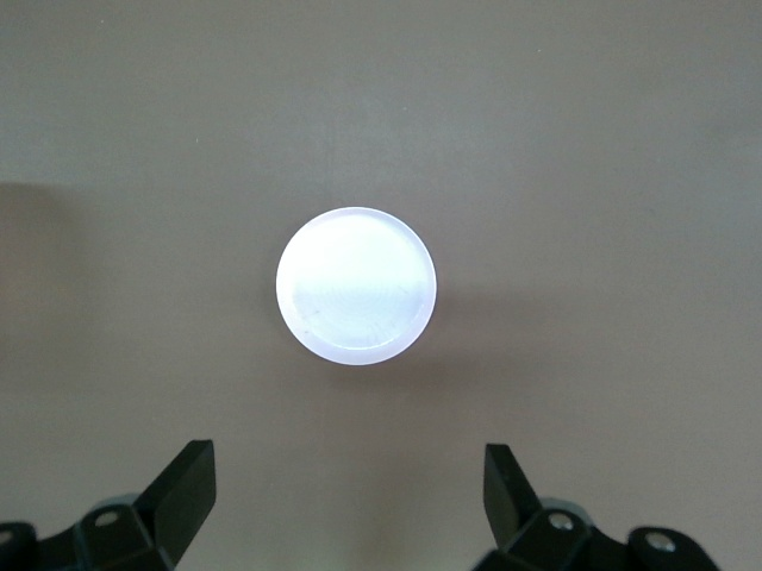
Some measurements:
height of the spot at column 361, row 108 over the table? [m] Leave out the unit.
0.00

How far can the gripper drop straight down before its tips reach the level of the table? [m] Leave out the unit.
0.39

